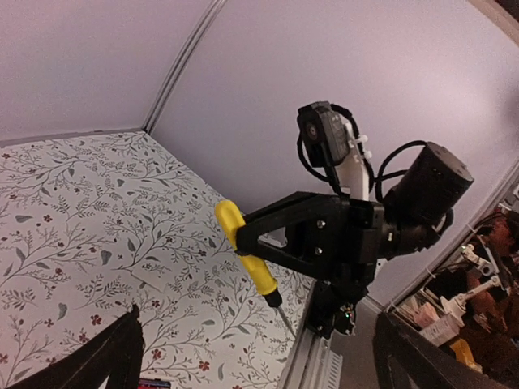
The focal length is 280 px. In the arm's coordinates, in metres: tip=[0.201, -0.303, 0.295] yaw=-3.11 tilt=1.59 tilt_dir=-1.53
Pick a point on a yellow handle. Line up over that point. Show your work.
Yellow handle: at (229, 216)
Where the gripper would land: below the image
Error right in the image ~ -0.011 m
Error up in the image ~ 0.105 m
Image right, in the arm's axes = (cos(yaw), sin(yaw)) = (cos(-3.11), sin(-3.11)) = (-1.000, -0.032)
Image up, in the arm's axes = (-sin(yaw), cos(yaw)) = (0.032, -1.000)
Move = error right * image right + error up * image up = -0.011 * (-1.000, -0.032) + 0.105 * (0.032, -1.000) = (0.014, -0.105) m
New position = tip + move = (0.201, -0.303) + (0.014, -0.105) = (0.215, -0.408) m
Length of the move = sqrt(0.014**2 + (-0.105)**2) = 0.106 m
Lined up to begin with (within 0.02 m)? 0.106 >= 0.02, so no
